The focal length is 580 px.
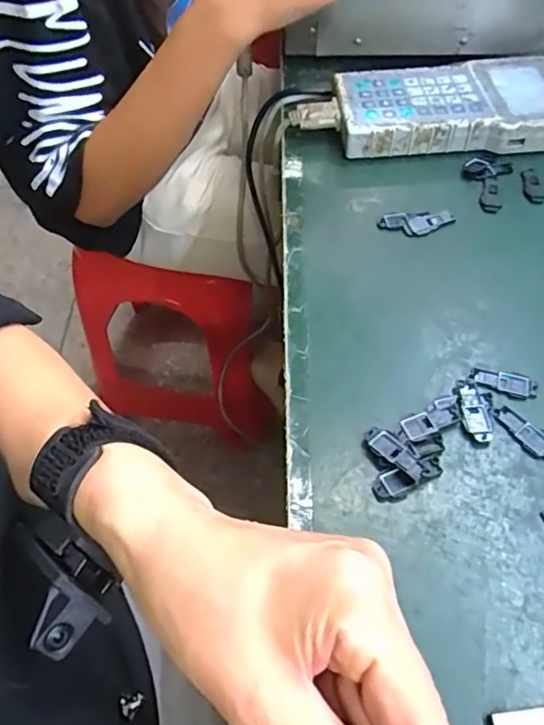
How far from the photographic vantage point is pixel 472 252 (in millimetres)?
422

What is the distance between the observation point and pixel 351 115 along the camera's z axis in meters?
0.468

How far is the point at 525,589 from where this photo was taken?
29.1 centimetres

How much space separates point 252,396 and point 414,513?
72.6 cm

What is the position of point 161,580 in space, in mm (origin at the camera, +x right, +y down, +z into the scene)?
(-38, 74, 203)

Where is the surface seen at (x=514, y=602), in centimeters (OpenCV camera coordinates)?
(11.6, 11.4, 28.8)

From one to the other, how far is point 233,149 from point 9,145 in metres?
0.296

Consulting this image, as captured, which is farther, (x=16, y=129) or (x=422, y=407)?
(x=16, y=129)

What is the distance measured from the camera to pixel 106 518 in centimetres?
22.7

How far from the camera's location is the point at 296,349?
1.231 ft

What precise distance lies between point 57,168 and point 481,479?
1.488 ft

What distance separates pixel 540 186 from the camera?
450mm

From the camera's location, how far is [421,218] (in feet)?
1.418

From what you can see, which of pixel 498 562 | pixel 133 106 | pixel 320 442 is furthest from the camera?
pixel 133 106

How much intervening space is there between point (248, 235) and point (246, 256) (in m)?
0.033

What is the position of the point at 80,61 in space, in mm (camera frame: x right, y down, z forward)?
(-167, -263, 489)

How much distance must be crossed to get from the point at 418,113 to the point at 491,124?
5.9cm

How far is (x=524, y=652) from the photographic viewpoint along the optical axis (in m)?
0.276

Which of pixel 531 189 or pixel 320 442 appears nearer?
pixel 320 442

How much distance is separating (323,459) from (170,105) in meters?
0.443

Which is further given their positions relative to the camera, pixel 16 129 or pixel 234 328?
pixel 234 328

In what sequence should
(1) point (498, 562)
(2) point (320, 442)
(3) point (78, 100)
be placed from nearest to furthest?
(1) point (498, 562)
(2) point (320, 442)
(3) point (78, 100)

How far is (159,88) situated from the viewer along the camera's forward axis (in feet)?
1.955
